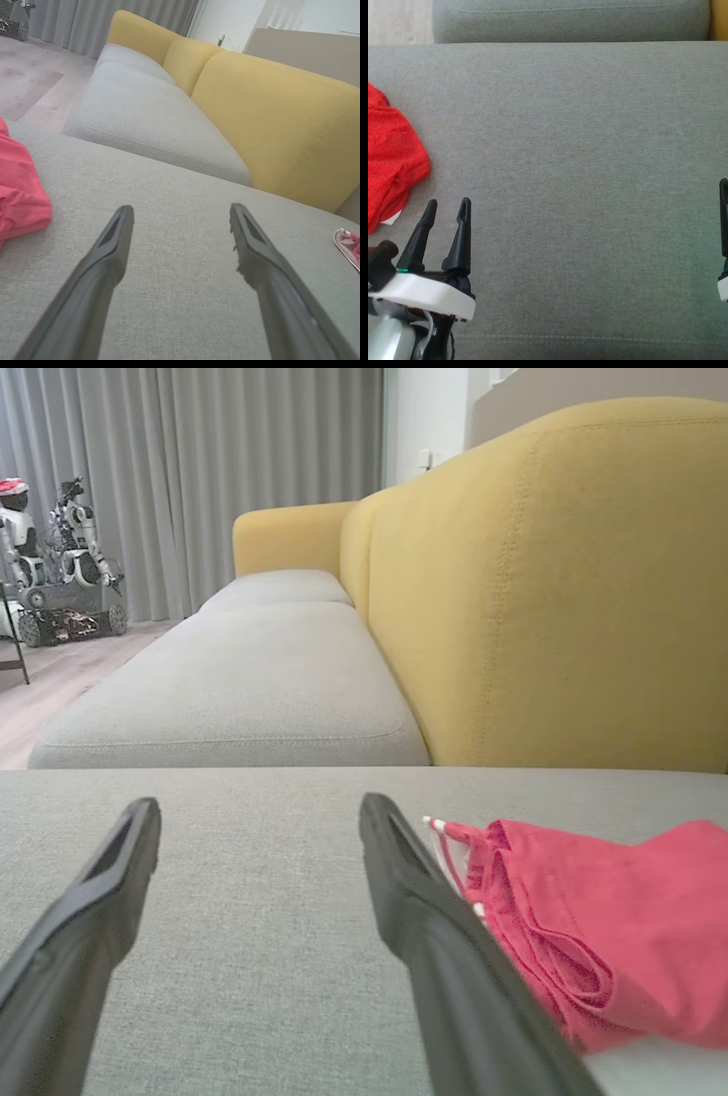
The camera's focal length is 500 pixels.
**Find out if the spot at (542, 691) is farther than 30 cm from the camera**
Yes.

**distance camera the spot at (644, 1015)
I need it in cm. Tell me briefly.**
Approximately 18.6 cm.

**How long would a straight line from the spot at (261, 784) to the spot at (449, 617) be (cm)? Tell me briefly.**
That's roughly 34.3 cm.

